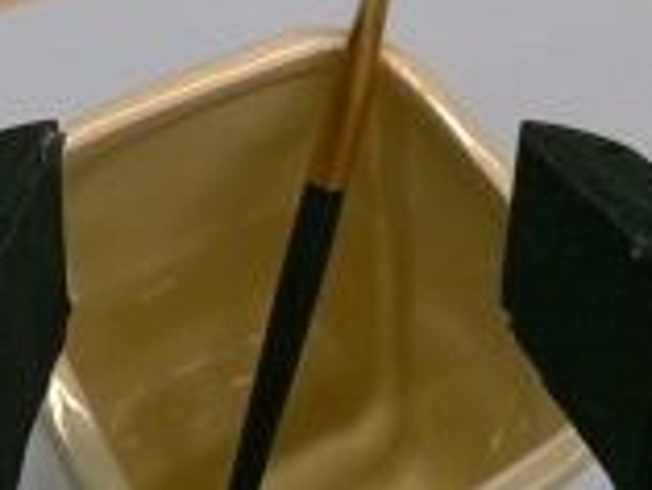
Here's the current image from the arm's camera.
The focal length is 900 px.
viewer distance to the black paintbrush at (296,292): 6.5 inches
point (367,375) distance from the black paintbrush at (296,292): 2.8 inches
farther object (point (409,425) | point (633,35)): point (633,35)
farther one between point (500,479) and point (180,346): point (180,346)
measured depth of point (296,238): 6.4 inches
